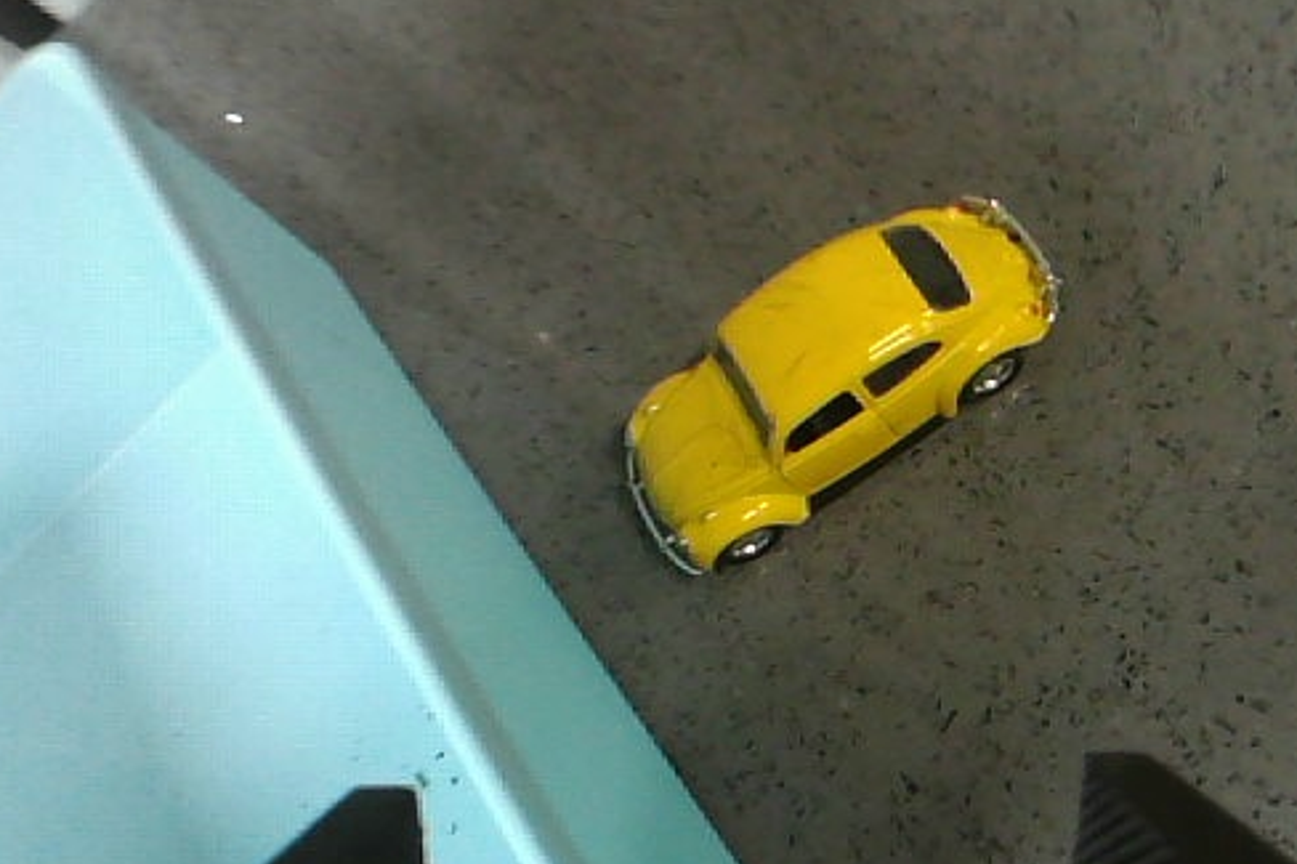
For the beetle at (838,381), the width is 47 mm.
Measured end to end, the beetle at (838,381) is approximately 112 mm.
Relative to the camera, the beetle at (838,381) sits at a depth of 280 mm.
